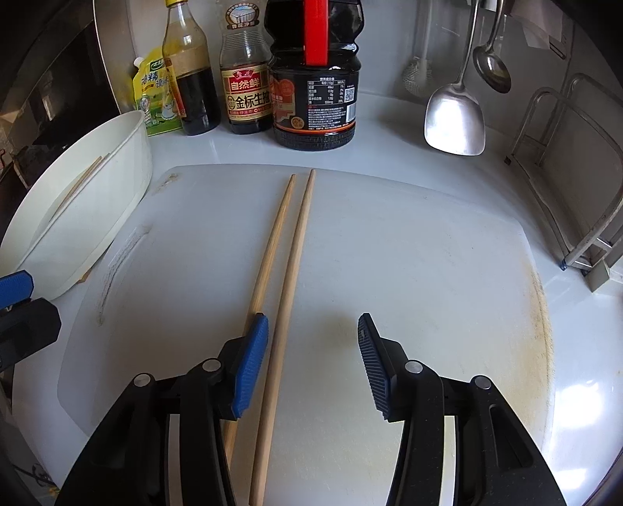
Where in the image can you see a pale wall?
(389,47)

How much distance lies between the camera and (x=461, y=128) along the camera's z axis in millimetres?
222

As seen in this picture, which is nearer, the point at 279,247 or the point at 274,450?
the point at 274,450

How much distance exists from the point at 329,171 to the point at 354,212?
5.4 centimetres

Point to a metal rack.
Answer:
[565, 175]

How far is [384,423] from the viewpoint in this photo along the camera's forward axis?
0.10 metres

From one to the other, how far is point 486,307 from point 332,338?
11.0 centimetres

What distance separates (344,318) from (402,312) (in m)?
0.04

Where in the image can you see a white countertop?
[389, 129]

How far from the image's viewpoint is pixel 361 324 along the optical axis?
0.372ft

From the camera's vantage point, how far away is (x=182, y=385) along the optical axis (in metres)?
0.06

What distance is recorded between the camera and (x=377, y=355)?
84 mm

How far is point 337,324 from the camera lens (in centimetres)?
12.9

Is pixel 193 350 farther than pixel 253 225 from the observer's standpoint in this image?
No

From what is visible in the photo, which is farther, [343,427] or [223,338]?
[223,338]

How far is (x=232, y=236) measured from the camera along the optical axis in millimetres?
163

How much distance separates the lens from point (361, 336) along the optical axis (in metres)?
0.11

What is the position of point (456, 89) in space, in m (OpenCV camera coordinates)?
(0.179, -0.220, 0.197)

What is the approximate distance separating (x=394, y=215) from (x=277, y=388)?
0.469 feet

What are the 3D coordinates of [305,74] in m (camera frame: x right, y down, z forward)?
(-0.007, -0.178, 0.171)
